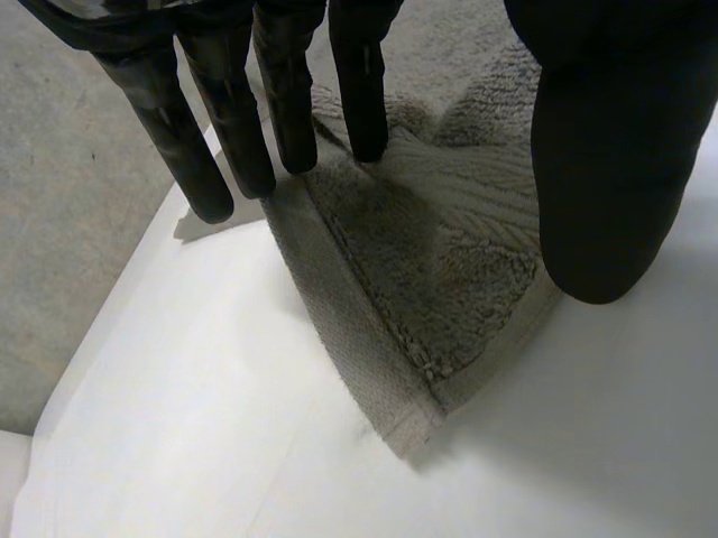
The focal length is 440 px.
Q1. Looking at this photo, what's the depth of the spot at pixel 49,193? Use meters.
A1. 0.549

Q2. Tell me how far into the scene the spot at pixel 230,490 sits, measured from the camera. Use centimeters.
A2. 16.9

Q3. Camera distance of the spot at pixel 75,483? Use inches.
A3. 12.3

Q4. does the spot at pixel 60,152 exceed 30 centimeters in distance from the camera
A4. yes

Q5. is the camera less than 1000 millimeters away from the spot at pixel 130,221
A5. yes

